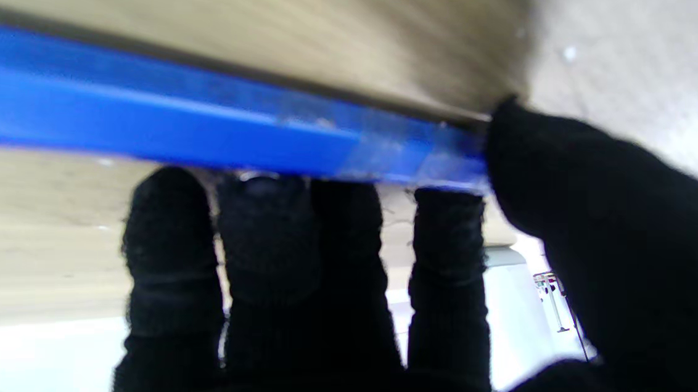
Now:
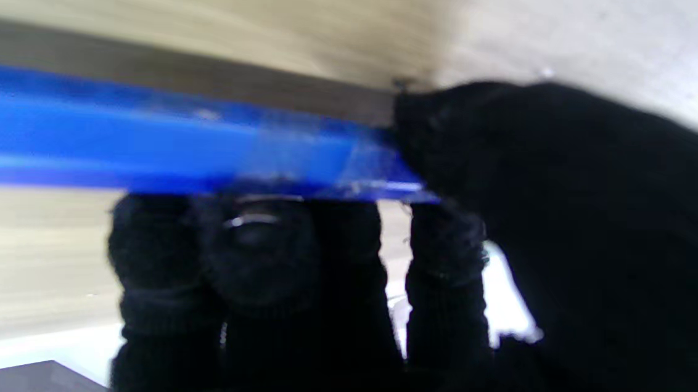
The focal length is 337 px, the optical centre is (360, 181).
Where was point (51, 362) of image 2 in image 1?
out of view
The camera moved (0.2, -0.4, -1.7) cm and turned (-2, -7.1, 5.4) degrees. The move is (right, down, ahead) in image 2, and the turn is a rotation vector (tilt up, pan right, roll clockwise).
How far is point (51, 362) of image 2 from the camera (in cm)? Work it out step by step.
Same point in image 1: out of view, so can't triangulate
Depth by eye: about 37.4 cm
